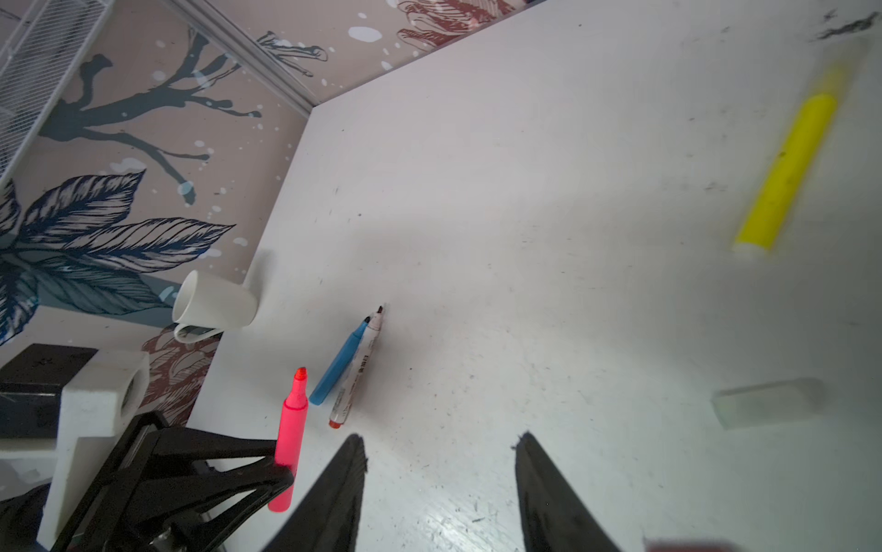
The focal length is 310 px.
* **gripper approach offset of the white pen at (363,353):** 20.6 cm.
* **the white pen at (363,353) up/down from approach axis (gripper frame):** Down 13.9 cm.
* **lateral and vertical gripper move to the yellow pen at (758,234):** Right 18.3 cm and up 2.6 cm.
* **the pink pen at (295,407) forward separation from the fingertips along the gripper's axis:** 7.4 cm.
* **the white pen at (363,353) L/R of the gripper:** Left.
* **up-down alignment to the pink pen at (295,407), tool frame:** Down 6.8 cm.
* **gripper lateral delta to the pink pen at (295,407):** Left 9.0 cm.
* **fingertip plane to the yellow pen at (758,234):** 10.8 cm.
